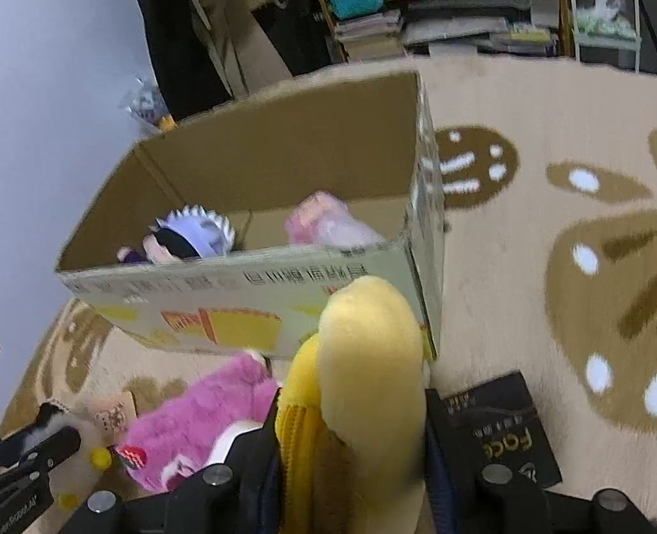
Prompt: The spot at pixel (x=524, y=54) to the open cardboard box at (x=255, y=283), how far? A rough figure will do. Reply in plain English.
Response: Somewhere around 114 cm.

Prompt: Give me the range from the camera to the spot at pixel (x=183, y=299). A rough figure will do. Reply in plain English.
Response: Depth: 21 cm.

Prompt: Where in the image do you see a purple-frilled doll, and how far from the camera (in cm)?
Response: (x=187, y=239), 29 cm

